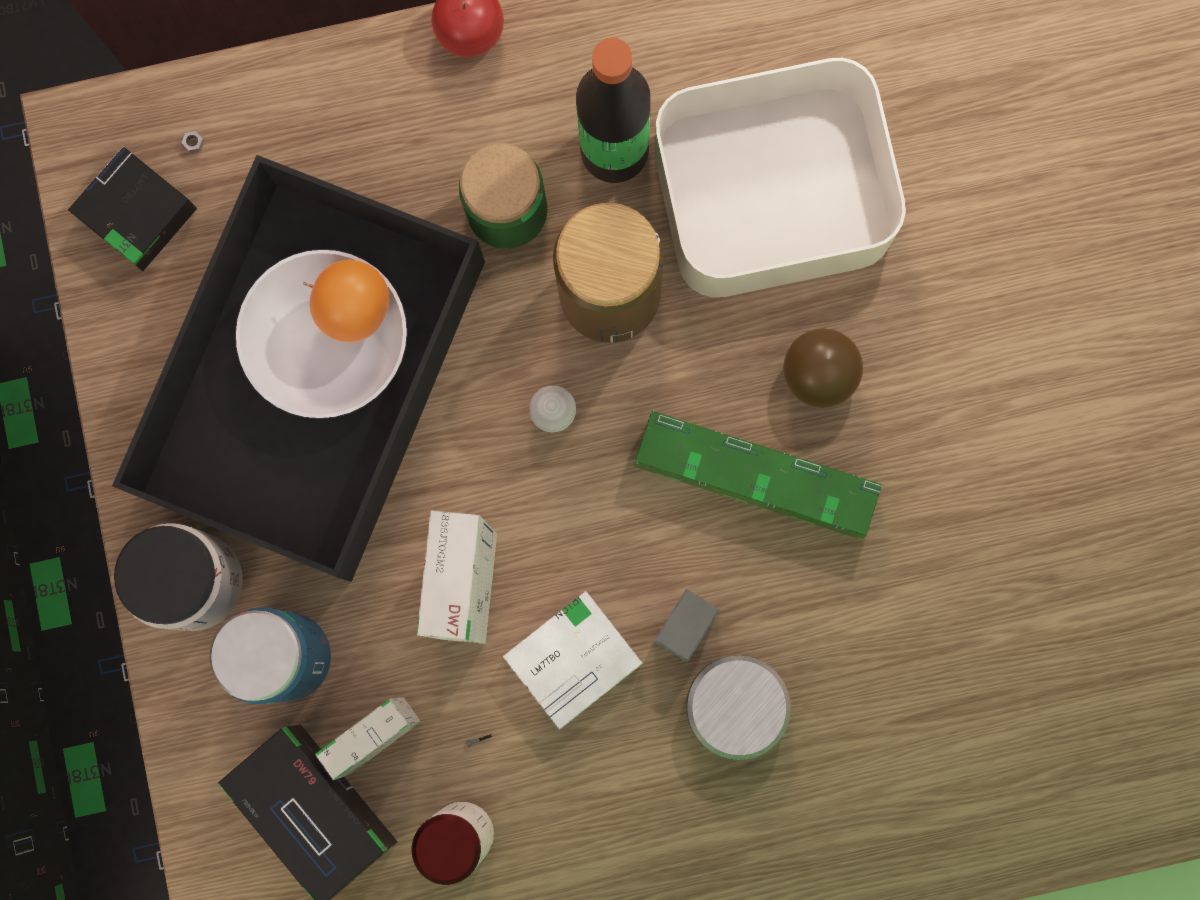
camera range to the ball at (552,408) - 4.8 feet
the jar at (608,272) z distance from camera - 4.4 feet
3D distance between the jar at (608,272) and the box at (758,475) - 0.7 feet
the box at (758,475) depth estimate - 4.7 feet
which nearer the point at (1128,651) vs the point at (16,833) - The point at (1128,651)
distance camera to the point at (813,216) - 4.9 feet
